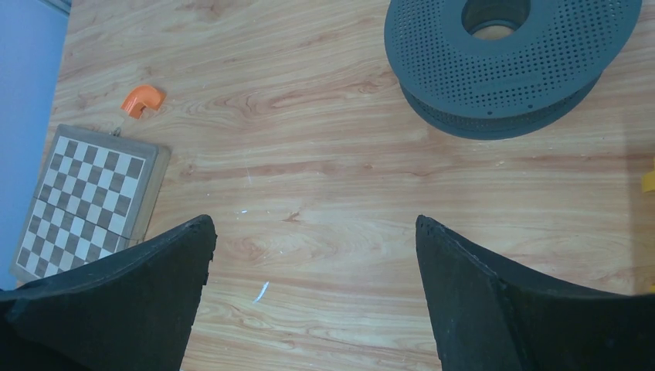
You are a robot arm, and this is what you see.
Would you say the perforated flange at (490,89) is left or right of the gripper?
For the perforated flange at (490,89), it's right.

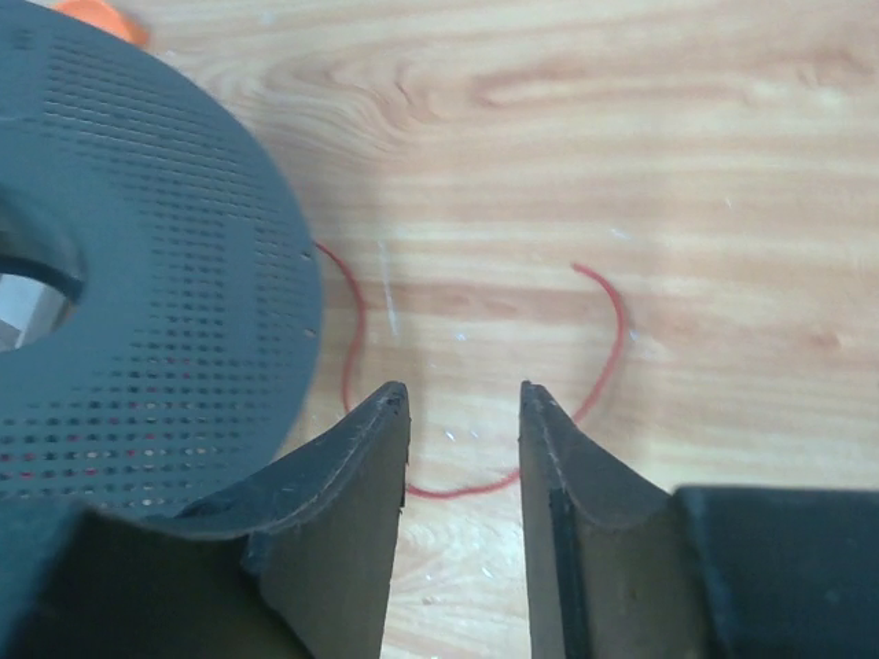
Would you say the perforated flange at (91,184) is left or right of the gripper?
For the perforated flange at (91,184), it's left.

